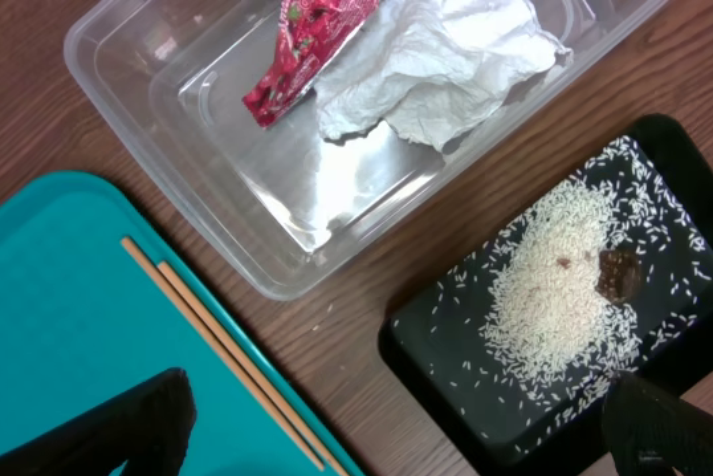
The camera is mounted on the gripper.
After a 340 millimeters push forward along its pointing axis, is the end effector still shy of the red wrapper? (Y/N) N
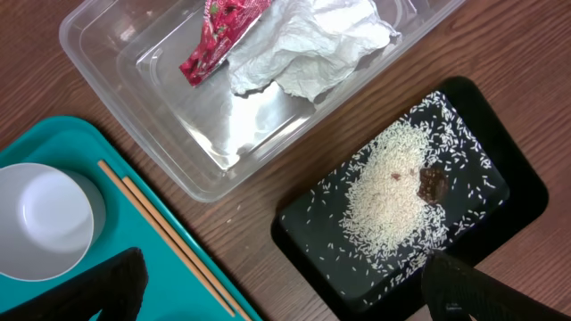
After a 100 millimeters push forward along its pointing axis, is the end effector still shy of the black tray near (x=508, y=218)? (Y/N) Y
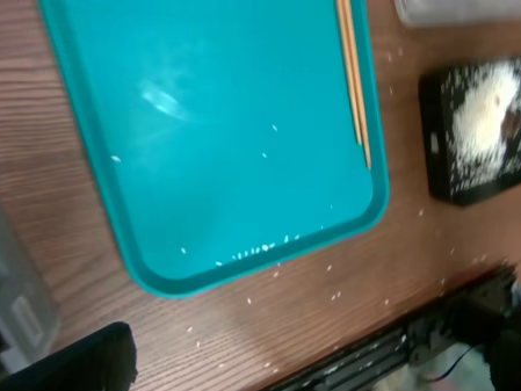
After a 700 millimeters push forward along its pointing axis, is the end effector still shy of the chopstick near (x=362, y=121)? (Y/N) N
